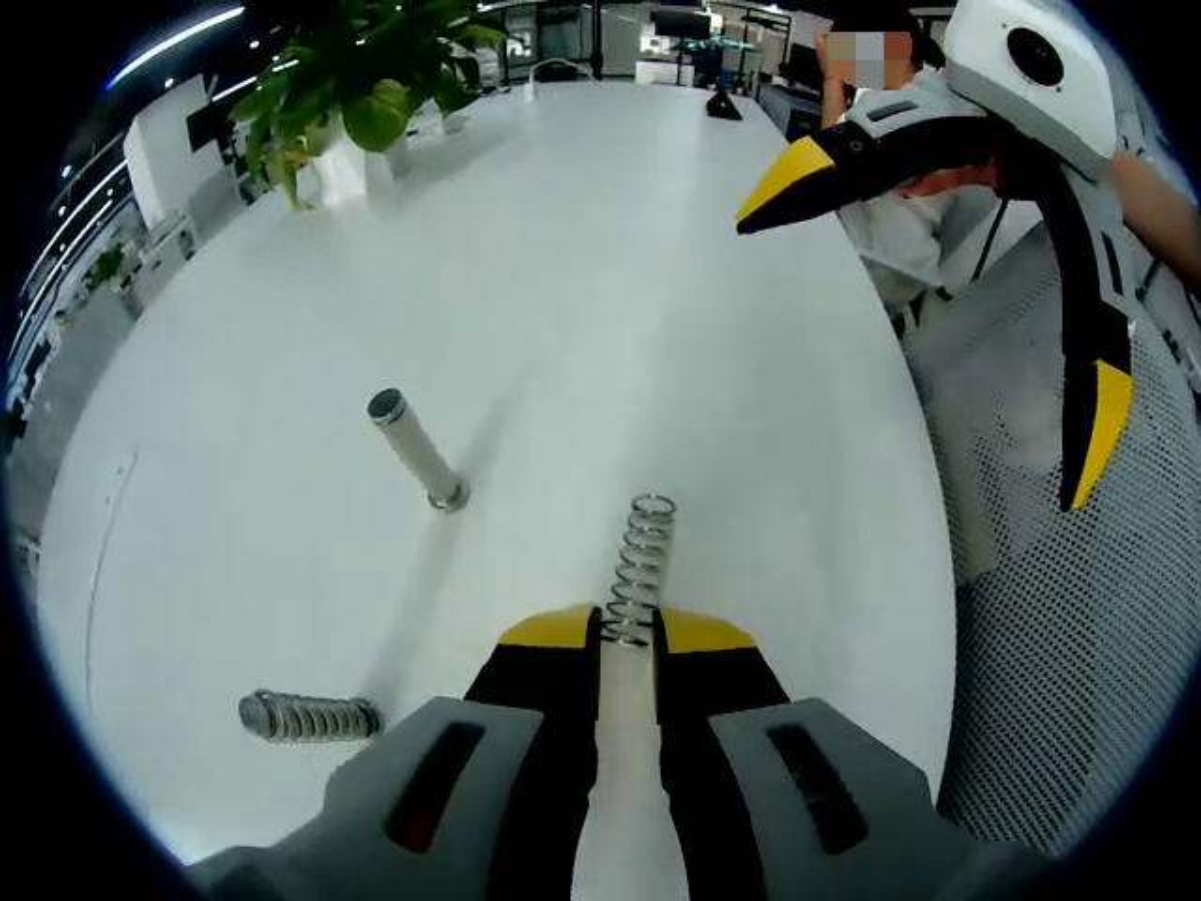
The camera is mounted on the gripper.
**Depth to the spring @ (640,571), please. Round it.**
0.13 meters.

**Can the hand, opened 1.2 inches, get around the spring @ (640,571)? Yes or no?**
Yes.

